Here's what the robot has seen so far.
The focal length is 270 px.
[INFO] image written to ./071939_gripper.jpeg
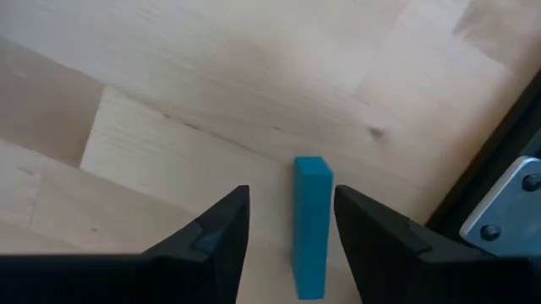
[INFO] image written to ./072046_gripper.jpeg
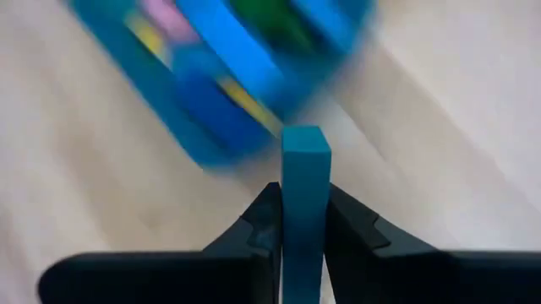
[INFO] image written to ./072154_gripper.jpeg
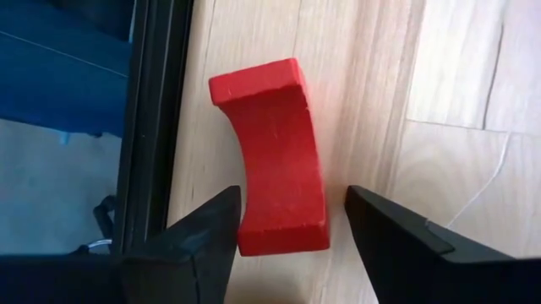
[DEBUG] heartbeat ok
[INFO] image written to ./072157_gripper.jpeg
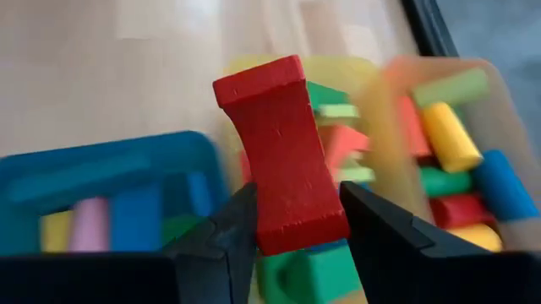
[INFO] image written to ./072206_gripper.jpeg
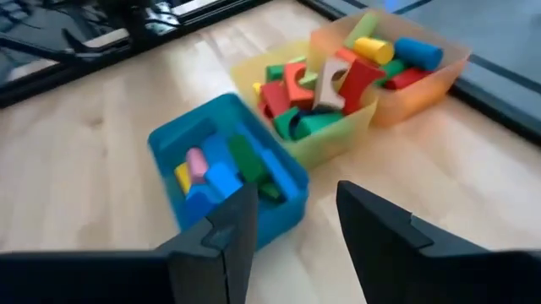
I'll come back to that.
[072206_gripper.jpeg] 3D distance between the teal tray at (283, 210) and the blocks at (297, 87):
19.3 centimetres
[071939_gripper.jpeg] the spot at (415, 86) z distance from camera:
13.5 centimetres
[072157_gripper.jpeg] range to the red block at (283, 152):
9.4 centimetres
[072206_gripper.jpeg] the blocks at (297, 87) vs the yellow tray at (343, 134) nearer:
the yellow tray
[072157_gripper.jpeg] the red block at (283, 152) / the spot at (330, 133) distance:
11.1 centimetres
